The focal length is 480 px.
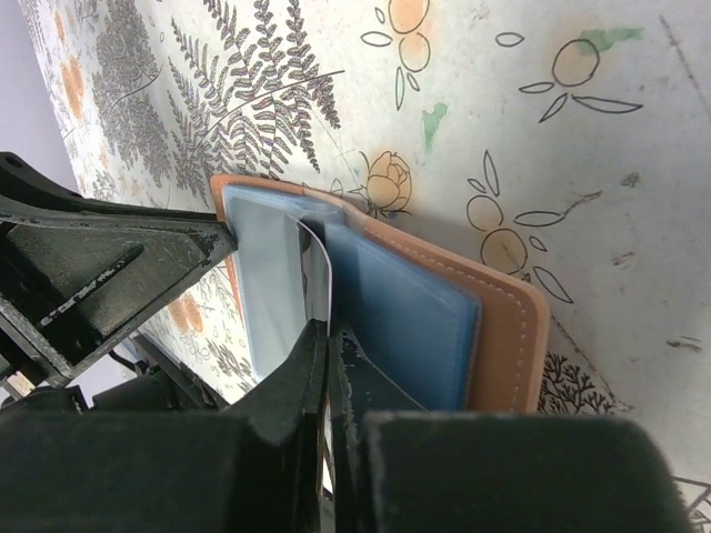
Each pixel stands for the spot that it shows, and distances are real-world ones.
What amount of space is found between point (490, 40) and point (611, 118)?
0.03 m

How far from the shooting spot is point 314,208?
157 mm

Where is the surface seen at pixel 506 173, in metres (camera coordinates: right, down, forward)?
(0.033, -0.020, 0.106)

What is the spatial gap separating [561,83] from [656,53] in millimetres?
16

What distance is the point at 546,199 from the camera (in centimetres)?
10.1

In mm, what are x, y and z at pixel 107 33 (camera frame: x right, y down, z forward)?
(-150, -140, 282)

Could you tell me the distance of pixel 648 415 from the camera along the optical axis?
0.10 meters

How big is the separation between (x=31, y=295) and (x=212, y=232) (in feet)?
0.24

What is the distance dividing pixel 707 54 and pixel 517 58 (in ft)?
0.10

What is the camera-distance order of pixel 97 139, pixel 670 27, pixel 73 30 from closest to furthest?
1. pixel 670 27
2. pixel 73 30
3. pixel 97 139

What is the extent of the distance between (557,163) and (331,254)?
69 mm

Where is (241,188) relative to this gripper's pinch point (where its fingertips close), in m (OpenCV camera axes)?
(-0.036, -0.050, 0.036)

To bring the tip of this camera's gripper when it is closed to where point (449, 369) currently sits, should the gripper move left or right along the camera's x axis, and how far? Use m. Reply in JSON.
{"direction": "right", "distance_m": 0.031}

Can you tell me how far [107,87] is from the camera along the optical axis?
316 millimetres

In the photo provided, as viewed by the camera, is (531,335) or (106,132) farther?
(106,132)

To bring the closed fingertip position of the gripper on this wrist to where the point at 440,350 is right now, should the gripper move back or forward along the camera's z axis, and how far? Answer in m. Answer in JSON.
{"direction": "back", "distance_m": 0.030}

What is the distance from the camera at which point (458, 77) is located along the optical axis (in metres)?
0.11

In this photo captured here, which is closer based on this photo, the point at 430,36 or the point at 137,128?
the point at 430,36

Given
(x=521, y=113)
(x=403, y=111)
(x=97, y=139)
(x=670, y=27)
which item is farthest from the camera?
(x=97, y=139)

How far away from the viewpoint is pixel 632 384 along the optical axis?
0.10 meters

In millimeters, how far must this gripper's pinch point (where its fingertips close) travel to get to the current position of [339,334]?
23

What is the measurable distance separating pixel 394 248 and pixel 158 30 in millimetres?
178

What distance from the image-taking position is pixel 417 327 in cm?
12.4

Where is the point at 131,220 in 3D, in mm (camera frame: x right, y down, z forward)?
(-90, -19, 189)

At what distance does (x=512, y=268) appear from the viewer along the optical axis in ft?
0.37

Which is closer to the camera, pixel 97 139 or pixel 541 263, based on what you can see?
pixel 541 263

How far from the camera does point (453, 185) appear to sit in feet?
0.39
